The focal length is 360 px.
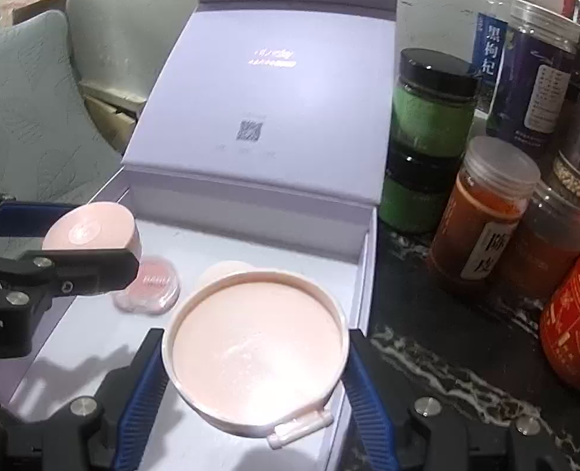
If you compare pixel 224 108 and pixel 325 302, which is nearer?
pixel 325 302

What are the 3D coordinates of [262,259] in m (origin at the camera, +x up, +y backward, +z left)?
(-0.020, -0.303, 0.023)

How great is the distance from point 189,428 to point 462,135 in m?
0.299

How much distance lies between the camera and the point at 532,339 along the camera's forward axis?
0.830ft

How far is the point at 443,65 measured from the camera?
0.247 m

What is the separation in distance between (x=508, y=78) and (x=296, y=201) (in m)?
0.199

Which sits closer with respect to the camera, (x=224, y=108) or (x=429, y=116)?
(x=429, y=116)

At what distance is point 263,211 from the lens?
29.7 cm

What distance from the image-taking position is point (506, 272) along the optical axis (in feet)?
0.883

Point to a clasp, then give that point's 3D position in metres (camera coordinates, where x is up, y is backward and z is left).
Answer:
(302,427), at (-0.053, -0.090, -0.004)

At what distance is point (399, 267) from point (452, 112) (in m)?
0.139

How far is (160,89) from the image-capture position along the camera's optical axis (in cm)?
32.0

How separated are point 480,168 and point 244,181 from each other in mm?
180

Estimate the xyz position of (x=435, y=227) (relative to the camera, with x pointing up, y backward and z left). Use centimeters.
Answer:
(0.8, -33.3, -14.2)

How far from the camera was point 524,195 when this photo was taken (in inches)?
8.53

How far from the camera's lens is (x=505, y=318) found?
0.886 feet

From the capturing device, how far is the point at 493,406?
213 mm

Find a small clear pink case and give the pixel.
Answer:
(151,287)

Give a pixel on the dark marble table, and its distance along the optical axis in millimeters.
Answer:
[450, 375], 233 millimeters

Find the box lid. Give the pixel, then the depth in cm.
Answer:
[269, 92], 30.2 cm

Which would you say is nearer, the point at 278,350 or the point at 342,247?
the point at 278,350
